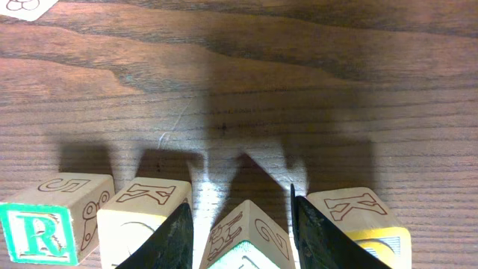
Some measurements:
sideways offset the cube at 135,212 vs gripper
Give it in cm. left: 3.8
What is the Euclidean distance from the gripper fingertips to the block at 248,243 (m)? 0.010
